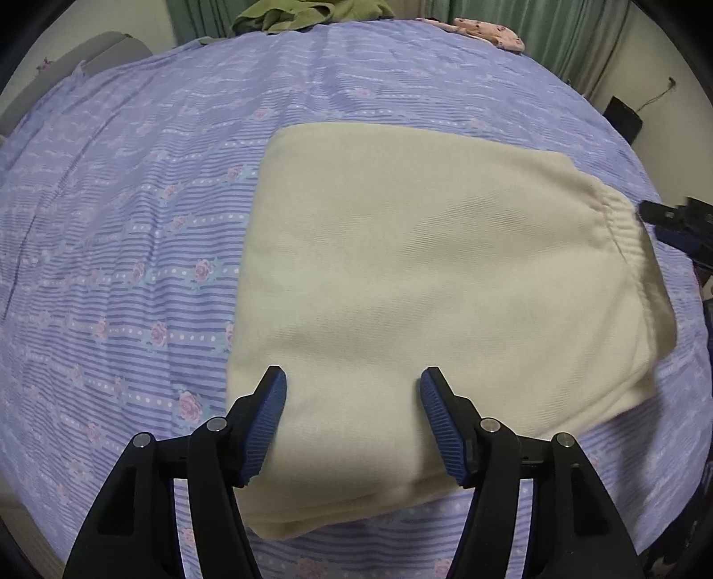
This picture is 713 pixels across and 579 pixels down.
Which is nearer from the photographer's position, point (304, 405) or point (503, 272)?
point (304, 405)

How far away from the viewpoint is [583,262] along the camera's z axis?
13.8 centimetres

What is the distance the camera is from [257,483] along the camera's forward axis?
9.6 centimetres

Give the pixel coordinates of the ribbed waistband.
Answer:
(624, 222)

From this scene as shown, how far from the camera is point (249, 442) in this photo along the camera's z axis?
7.0 cm

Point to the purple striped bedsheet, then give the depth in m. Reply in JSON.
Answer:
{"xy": [133, 232], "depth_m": 0.192}

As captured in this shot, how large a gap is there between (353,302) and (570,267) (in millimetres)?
143

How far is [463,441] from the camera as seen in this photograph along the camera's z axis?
2.69 inches

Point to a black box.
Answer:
(624, 118)

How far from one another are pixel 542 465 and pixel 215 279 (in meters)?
0.20

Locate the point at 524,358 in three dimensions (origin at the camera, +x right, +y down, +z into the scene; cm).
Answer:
(8.9, 2.9, 12.0)

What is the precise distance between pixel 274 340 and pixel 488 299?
0.351 feet

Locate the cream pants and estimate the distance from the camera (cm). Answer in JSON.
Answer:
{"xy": [424, 285], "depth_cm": 13.0}

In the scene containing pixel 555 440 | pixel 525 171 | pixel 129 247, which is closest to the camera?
pixel 555 440

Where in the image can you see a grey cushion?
(93, 53)

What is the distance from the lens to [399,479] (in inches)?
3.88

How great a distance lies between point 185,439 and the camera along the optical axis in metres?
0.07

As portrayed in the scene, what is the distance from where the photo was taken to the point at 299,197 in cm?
14.5

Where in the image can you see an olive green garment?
(308, 14)

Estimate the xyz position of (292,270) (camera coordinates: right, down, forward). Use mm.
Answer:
(-30, -16, 133)

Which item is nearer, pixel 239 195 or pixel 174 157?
pixel 239 195

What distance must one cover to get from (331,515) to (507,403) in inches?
3.99

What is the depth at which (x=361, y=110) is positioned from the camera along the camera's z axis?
0.24 meters
